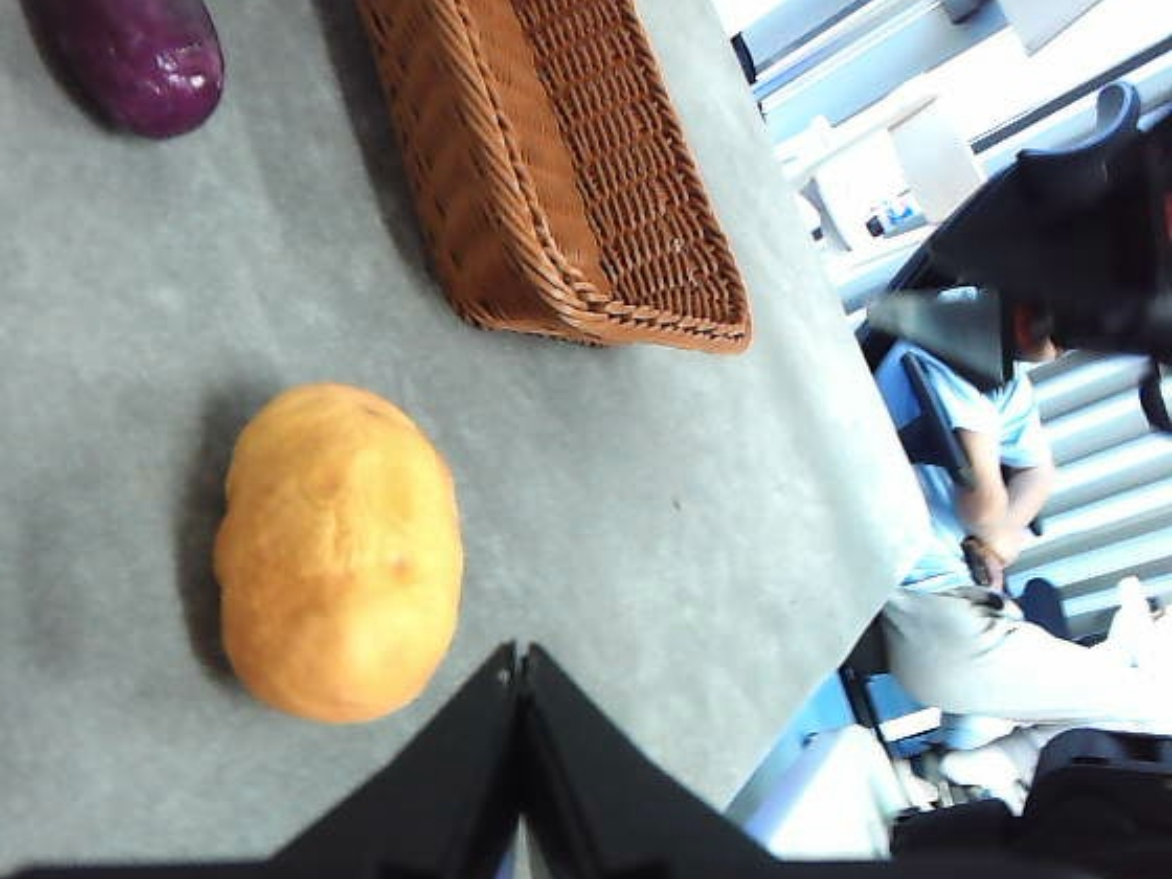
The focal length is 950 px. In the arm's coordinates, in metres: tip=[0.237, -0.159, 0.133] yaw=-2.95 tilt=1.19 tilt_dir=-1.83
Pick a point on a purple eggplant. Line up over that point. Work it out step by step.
Purple eggplant: at (137, 49)
Spot straight below the gripper: (84, 851)
Error right in the picture ≈ -0.058 m, after correcting for the viewing angle (in raw pixels, the point is right of the landing spot)
Error up in the picture ≈ 0.184 m
Picture right, in the arm's axes = (cos(yaw), sin(yaw)) = (cos(-2.95), sin(-2.95)) = (-0.982, -0.190)
Picture up, in the arm's axes = (-sin(yaw), cos(yaw)) = (0.190, -0.982)
Move = error right × picture right + error up × picture up = -0.058 × (-0.982, -0.190) + 0.184 × (0.190, -0.982) = (0.092, -0.170) m
Target = tip + move = (0.237, -0.159) + (0.092, -0.170) = (0.329, -0.329) m
Distance to move = √(0.092² + (-0.170)²) = 0.193 m
Already lined up (within 0.02 m)? 0.193 ≥ 0.02, so no
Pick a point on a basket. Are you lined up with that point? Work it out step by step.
Basket: at (566, 212)
Spot straight below the gripper: (84, 851)
Error right in the picture ≈ 0.154 m
Error up in the picture ≈ 0.340 m
Picture right, in the arm's axes = (cos(yaw), sin(yaw)) = (cos(-2.95), sin(-2.95)) = (-0.982, -0.190)
Picture up, in the arm's axes = (-sin(yaw), cos(yaw)) = (0.190, -0.982)
Move = error right × picture right + error up × picture up = 0.154 × (-0.982, -0.190) + 0.340 × (0.190, -0.982) = (-0.087, -0.363) m
Target = tip + move = (0.237, -0.159) + (-0.087, -0.363) = (0.150, -0.522) m
Distance to move = √((-0.087)² + (-0.363)²) = 0.373 m
Lined up (within 0.02 m)? 0.373 ≥ 0.02, so no
